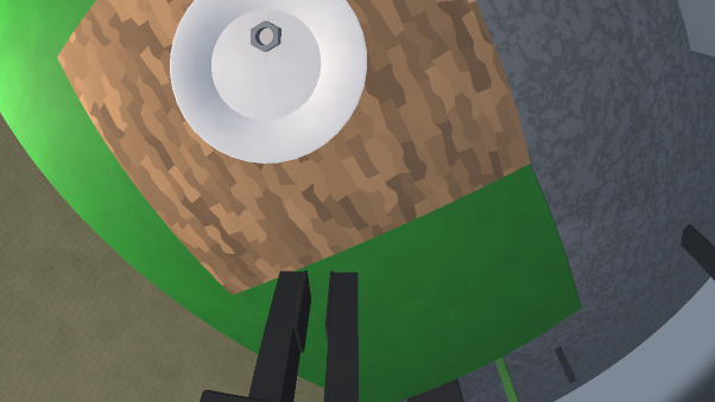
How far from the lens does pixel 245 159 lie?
290mm

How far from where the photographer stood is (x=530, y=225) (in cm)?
36.4

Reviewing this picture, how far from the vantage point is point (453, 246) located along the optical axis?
0.375m

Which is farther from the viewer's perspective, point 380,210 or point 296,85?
point 380,210

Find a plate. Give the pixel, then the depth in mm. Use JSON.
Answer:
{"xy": [276, 82], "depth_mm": 265}

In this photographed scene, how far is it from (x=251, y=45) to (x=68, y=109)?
29.1 cm

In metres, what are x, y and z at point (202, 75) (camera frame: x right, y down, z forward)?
(-0.153, -0.125, 0.252)

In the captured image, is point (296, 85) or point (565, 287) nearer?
point (296, 85)

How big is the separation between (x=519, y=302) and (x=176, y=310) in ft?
2.192

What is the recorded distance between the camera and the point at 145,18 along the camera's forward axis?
0.220 meters

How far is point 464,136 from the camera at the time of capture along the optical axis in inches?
11.87

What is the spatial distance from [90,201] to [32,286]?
210mm

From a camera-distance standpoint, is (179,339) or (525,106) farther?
(525,106)

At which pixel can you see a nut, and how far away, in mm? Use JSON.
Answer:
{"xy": [258, 32], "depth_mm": 233}

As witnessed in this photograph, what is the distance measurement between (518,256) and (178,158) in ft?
1.540

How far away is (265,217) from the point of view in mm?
345

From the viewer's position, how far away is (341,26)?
23.4 cm

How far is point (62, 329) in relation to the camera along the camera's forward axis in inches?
11.43

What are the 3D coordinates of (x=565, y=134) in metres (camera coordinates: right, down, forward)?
(0.864, -0.272, 1.016)
